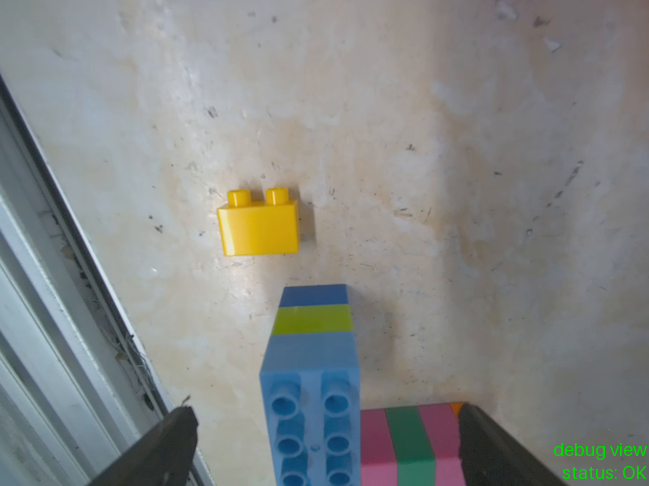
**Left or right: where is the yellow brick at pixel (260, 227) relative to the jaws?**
left

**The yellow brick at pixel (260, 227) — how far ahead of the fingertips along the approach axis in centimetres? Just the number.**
4.2

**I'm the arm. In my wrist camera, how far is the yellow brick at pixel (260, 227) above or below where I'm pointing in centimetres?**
up: 4.8

